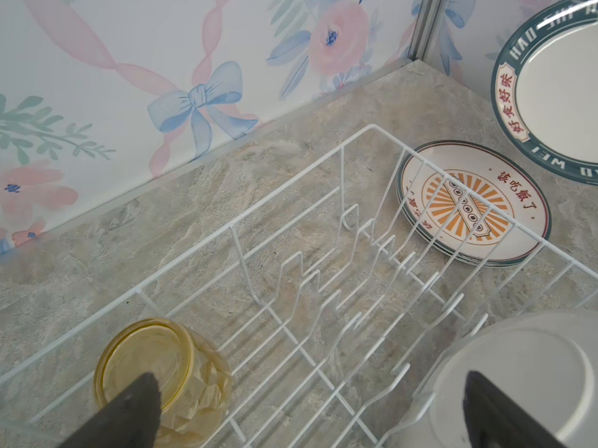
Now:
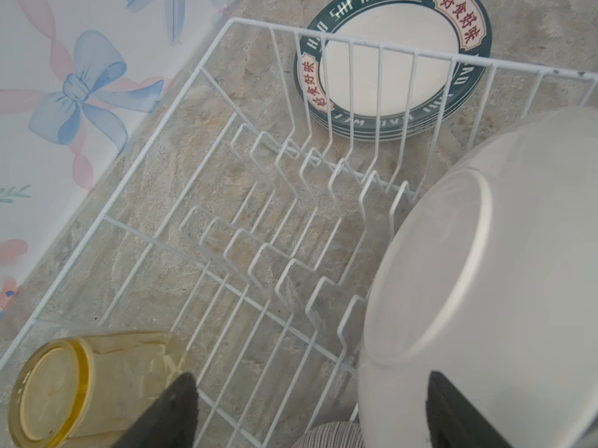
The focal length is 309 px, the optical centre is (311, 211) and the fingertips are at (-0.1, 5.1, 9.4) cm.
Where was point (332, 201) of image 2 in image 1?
[388, 294]
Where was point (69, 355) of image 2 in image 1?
[171, 339]
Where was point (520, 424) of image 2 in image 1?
out of view
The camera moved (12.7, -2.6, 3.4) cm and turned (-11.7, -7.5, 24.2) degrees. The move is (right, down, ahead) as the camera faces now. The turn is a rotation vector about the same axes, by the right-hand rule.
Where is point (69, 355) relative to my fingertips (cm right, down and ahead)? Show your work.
Match in image 1: (171, 339)
Lens distortion: small
With the camera's turn undone = (171, 339) rotated by (11.7, 7.5, -24.2) degrees = (269, 301)
Shift in x = 269 − 69 = 200 px
Pixels from centre = 269 − 311 = -42 px
Depth = (focal length × move right − pixels from centre × move ahead) / shift = (309 × 12.7 − (-42) × 3.4) / 200 = (3924.3 − (-142.8)) / 200 = 4067.1 / 200 = 20.3 cm
Right of the camera ≈ -15.9 cm
Down from the camera ≈ 8.8 cm
From the fingertips = (right, down, depth) − fingertips = (-15.9, 8.8, 20.3) − (-0.1, 5.1, 9.4) = (-15.8, 3.7, 10.9) cm
Between the fingers? no
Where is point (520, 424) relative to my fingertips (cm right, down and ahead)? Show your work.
Match in image 1: out of view, so can't triangulate
Estimated depth ≈ 9.6 cm
Right of the camera ≈ 6.5 cm
Down from the camera ≈ 6.2 cm
From the fingertips = (right, down, depth) − fingertips = (6.5, 6.2, 9.6) − (-0.1, 5.1, 9.4) = (6.6, 1.1, 0.2) cm
Between the fingers? no
